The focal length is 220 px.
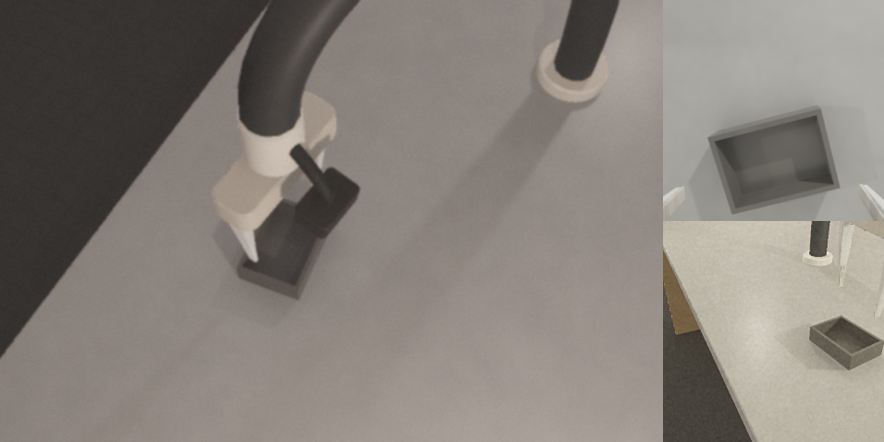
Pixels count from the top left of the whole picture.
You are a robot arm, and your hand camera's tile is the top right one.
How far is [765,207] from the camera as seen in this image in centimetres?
23.2

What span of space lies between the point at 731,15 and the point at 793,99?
0.099 metres

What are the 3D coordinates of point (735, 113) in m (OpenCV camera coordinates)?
(-0.037, 0.003, 0.222)

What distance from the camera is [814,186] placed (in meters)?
0.201

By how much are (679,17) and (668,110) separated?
0.091 m

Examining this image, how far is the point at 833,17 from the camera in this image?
202 mm

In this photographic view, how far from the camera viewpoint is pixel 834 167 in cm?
19.1

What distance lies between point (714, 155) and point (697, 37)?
0.374ft

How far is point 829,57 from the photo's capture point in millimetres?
207

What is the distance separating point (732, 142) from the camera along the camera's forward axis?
22.3 centimetres

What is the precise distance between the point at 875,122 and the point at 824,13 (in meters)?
0.118

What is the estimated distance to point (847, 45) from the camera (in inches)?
8.02

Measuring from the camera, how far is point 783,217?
0.232 metres

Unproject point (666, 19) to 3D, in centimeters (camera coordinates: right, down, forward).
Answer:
(-10.0, -8.7, 21.6)

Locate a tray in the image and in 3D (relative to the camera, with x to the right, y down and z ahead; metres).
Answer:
[774, 160], at (0.002, 0.050, 0.222)
